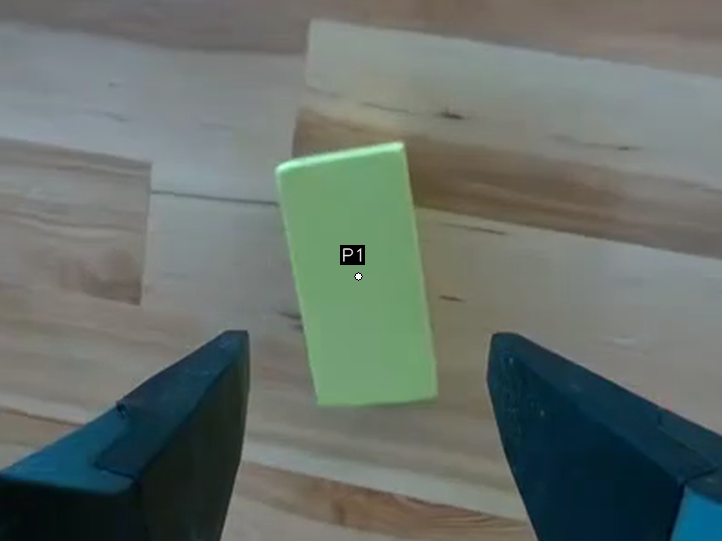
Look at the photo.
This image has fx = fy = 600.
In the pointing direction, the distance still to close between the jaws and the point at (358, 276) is 3.5 cm.
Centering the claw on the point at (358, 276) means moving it 0.2 cm left and 0.3 cm up.
